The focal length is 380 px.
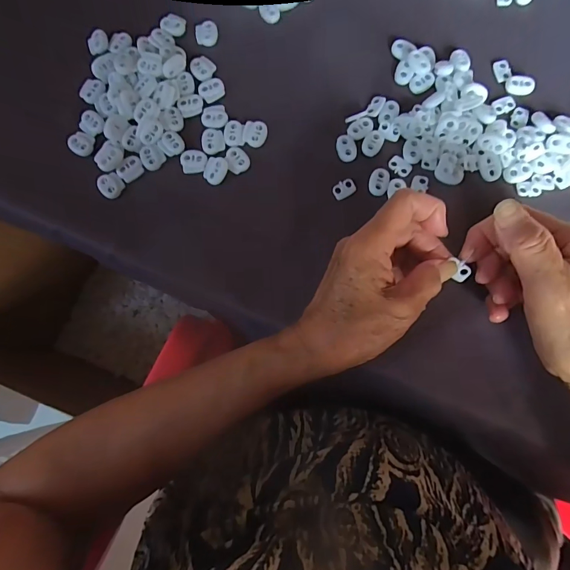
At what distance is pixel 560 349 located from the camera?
21.0 cm

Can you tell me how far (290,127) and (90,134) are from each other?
0.564ft

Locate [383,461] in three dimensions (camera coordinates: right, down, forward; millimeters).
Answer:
(72, 129, 280)

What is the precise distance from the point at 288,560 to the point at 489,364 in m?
0.19

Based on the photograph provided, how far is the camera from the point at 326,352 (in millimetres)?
232

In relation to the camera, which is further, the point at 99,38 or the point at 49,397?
the point at 49,397

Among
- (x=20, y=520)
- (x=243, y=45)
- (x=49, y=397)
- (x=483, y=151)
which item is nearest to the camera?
(x=20, y=520)

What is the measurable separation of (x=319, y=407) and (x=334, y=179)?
0.639 ft

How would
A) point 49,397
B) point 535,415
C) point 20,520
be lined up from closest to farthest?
point 20,520 < point 535,415 < point 49,397

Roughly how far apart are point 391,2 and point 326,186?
0.18 meters

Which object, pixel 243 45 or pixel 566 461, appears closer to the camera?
pixel 566 461

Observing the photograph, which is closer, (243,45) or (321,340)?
(321,340)

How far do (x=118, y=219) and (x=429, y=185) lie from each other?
0.26m

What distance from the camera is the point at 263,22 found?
13.53 inches

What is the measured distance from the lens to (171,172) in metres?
0.32

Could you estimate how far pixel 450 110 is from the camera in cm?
31.3

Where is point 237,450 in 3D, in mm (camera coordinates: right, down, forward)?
(-39, 136, 316)

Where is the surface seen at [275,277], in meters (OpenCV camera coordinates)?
(-0.008, -0.006, 0.316)

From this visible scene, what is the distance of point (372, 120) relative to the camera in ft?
1.05

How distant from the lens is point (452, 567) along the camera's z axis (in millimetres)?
229

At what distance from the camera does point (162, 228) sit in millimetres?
321

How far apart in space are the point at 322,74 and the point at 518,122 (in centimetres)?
16.8

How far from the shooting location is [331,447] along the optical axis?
11.36 inches
